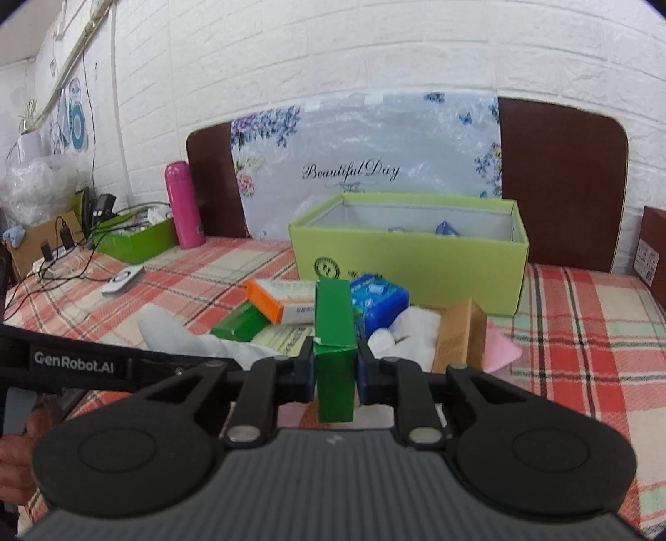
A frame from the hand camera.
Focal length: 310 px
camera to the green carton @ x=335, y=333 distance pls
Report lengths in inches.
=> 5.2 inches
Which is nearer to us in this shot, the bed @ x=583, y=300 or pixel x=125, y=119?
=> The bed @ x=583, y=300
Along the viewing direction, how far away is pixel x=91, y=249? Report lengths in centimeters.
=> 69.4 centimeters
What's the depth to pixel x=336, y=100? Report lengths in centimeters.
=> 44.4 centimeters
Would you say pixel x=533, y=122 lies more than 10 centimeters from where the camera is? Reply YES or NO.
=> YES
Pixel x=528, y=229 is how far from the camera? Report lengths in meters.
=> 0.392 meters
